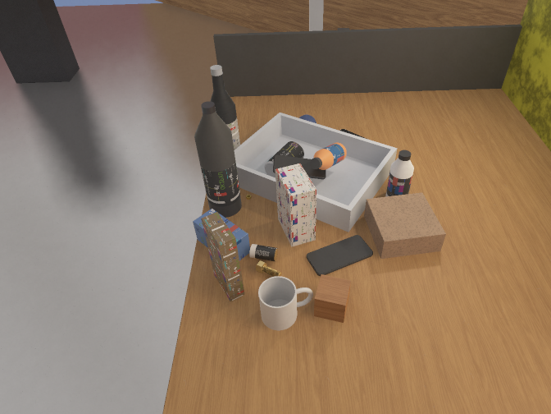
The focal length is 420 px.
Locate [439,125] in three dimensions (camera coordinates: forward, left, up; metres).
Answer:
(1.413, -0.550, 0.275)

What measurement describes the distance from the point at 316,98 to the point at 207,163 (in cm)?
71.1

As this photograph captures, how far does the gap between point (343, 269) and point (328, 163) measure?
11.77 inches

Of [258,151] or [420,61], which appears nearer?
[258,151]

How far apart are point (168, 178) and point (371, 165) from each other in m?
1.67

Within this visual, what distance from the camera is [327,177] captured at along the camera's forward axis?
1.24 meters

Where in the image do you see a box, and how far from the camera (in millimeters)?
(224,255), 840 millimeters

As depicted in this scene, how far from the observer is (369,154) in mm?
1255

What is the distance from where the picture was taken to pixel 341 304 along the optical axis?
0.85 meters

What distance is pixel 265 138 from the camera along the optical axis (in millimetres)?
1329

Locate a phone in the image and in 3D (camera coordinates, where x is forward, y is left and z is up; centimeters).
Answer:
(339,255), at (101.2, -15.2, -11.4)

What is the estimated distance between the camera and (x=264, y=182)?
1.15 metres

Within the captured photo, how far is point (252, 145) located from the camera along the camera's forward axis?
127.9 cm

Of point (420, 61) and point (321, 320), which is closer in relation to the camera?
point (321, 320)

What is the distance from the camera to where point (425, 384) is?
783 mm

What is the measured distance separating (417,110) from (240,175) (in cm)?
71.6

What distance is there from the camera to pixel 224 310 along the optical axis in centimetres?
92.5

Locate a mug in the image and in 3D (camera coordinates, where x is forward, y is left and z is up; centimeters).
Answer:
(280, 296), at (92.8, -1.0, -19.6)

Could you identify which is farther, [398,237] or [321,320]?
[398,237]

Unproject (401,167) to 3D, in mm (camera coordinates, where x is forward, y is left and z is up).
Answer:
(1071, -320, 101)
